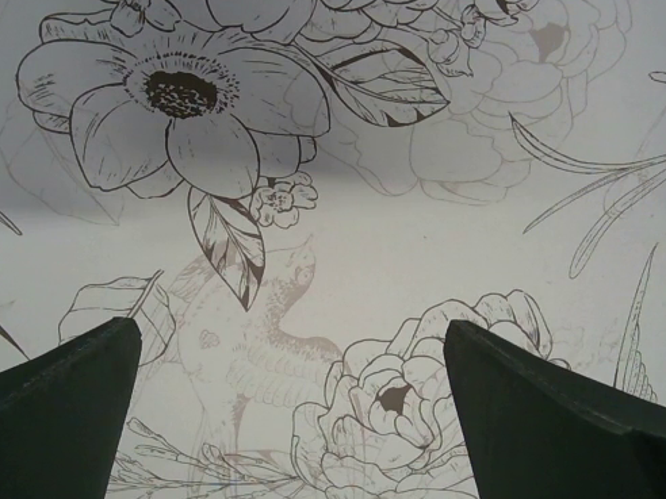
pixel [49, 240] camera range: 18.0 cm
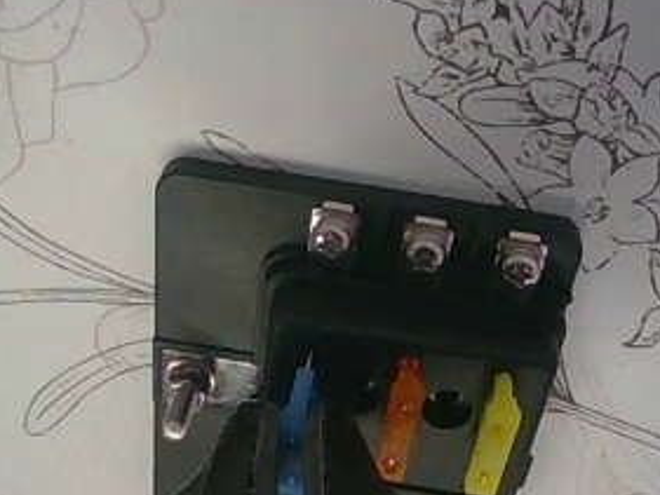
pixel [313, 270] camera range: 15.2 cm
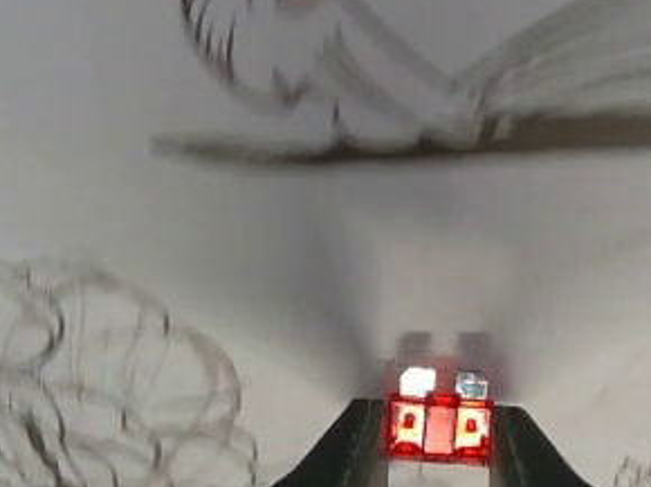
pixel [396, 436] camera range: 14.6 cm
